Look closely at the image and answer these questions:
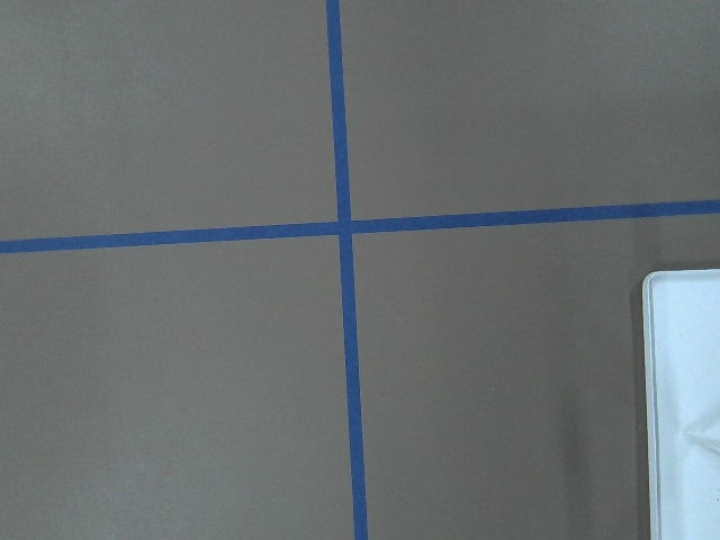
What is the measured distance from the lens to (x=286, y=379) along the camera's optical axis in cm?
39.9

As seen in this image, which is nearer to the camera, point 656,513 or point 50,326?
point 656,513

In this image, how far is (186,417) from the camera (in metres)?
0.404

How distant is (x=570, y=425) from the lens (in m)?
0.386

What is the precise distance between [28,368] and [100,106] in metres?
0.214

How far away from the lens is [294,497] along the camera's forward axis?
398mm

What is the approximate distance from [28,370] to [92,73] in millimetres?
240

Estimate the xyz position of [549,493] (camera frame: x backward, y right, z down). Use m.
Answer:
(-0.387, 0.140, 0.163)

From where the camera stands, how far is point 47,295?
41.1 centimetres

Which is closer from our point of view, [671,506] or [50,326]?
[671,506]

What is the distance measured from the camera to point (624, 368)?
0.384m

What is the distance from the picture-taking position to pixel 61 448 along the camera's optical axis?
0.409 metres

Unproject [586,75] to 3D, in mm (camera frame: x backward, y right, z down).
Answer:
(-388, 168, -147)

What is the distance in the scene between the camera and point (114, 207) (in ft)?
1.341

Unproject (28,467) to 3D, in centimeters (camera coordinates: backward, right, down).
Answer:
(-41.1, -26.2, 15.3)

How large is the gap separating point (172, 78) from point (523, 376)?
35.2cm

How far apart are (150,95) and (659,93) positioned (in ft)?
1.266

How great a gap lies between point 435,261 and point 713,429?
23.5 cm

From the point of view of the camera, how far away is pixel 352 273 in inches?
15.63

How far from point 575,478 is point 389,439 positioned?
0.457 ft
